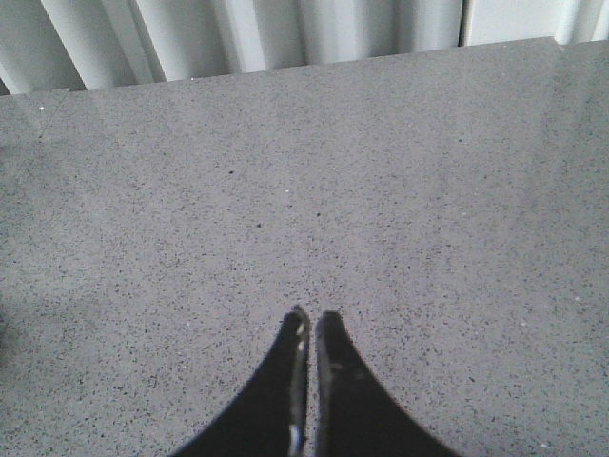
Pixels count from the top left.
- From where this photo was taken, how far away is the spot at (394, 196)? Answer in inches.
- The depth of the spot at (394, 196) is 18.0 inches.
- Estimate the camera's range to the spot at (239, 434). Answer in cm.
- The estimated depth of the spot at (239, 434) from the camera is 6.6 centimeters.
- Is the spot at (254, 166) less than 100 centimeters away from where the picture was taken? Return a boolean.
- true
